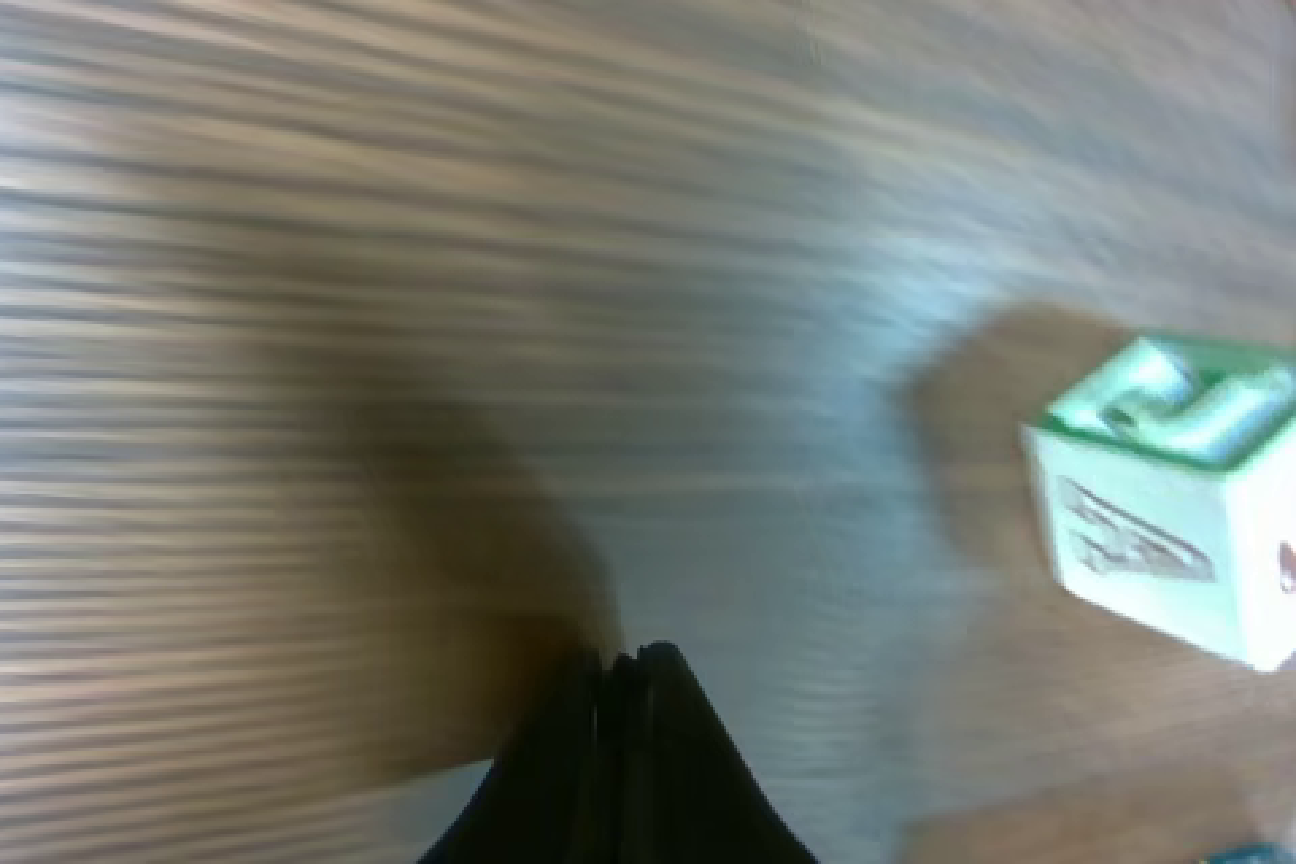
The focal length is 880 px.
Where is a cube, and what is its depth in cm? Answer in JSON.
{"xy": [1205, 449], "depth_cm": 10.8}
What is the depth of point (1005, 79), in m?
0.11
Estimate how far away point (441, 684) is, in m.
0.09
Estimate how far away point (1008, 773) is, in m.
0.14
